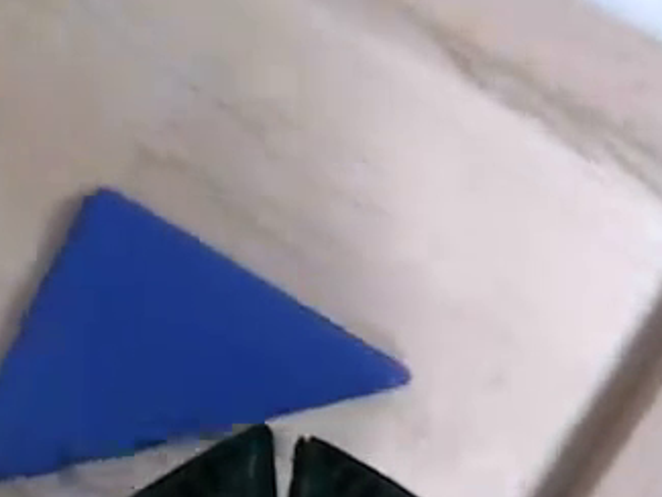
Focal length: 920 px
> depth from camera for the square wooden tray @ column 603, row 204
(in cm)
about 11.8 centimeters
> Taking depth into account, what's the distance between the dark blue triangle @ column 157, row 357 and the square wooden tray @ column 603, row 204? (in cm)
about 6.1 centimeters
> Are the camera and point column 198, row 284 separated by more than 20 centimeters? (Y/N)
N
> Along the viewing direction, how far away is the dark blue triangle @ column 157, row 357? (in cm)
about 12.3 centimeters
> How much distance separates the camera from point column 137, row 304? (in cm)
about 12.2 centimeters
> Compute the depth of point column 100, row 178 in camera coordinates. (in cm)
about 12.1 centimeters
